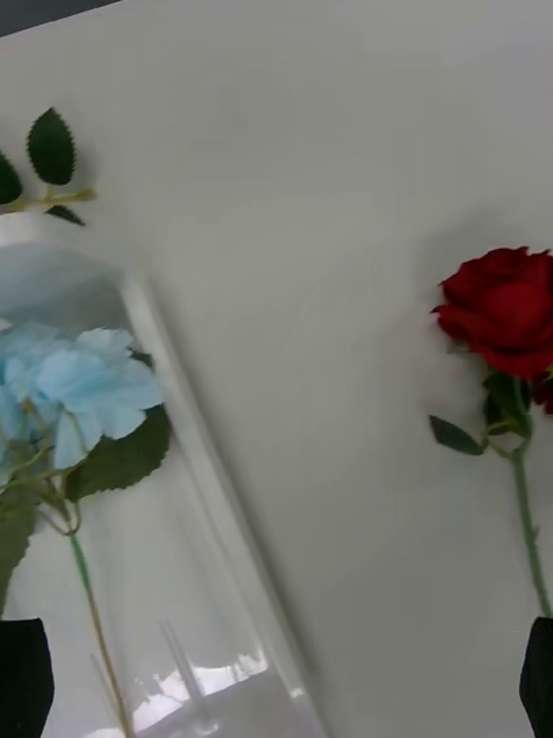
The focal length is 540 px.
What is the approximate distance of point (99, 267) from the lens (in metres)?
0.292

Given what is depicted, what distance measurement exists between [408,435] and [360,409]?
0.130 feet

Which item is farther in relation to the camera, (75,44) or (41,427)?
(75,44)

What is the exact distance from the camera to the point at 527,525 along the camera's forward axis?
1.270ft

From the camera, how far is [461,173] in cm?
38.7

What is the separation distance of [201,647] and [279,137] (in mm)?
351

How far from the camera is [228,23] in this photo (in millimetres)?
369

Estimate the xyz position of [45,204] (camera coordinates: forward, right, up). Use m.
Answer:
(0.347, -0.149, 0.107)

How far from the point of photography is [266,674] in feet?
1.163

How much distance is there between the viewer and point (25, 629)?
0.315 feet

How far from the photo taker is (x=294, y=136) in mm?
373

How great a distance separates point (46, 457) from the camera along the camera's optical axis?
28.2 centimetres

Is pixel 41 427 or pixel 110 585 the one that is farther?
pixel 110 585

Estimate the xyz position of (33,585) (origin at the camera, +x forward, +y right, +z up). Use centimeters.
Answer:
(34.0, -15.5, -13.8)

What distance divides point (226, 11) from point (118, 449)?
30.7 centimetres

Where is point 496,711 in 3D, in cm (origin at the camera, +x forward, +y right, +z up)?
(38.3, 16.2, -25.2)

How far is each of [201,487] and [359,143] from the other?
26.1 cm

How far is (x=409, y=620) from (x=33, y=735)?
1.099 ft

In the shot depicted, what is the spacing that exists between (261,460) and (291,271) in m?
0.132

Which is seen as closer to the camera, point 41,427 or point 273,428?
point 41,427

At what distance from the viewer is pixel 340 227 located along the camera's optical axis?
0.376 metres
